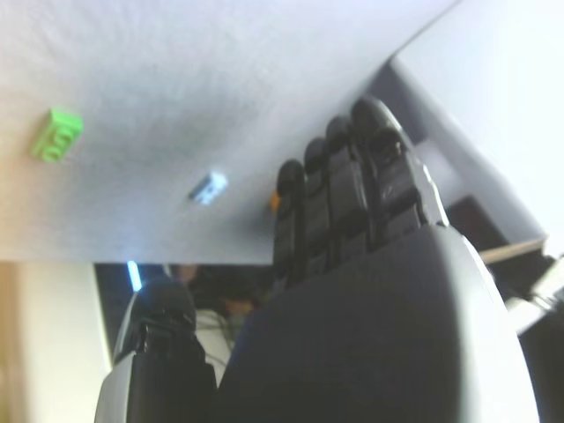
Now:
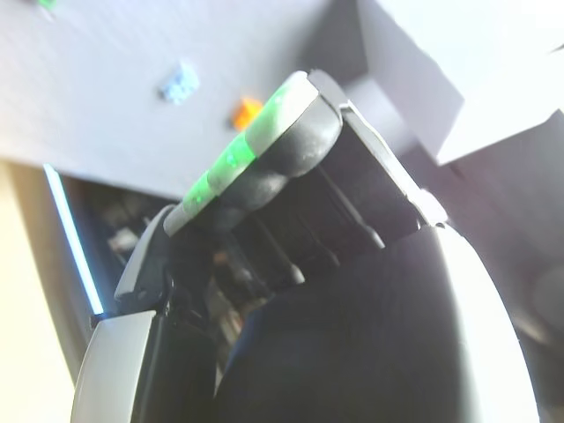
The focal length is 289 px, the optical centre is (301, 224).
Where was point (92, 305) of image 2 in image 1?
hidden
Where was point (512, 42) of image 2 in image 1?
out of view
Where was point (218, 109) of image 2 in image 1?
[254, 196]
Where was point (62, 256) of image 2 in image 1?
[123, 305]
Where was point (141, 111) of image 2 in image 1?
[175, 210]
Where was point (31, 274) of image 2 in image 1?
[95, 325]
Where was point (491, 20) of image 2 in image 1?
out of view
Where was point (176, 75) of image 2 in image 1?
[205, 179]
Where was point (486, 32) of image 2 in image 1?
out of view
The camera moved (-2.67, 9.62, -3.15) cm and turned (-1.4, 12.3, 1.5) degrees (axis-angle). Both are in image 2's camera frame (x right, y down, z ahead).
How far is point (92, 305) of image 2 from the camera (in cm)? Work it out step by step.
Match in image 1: hidden, so can't triangulate
Estimated depth ≈ 48.4 cm
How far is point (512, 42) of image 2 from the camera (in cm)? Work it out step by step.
Match in image 1: out of view, so can't triangulate
Estimated depth ≈ 21.0 cm
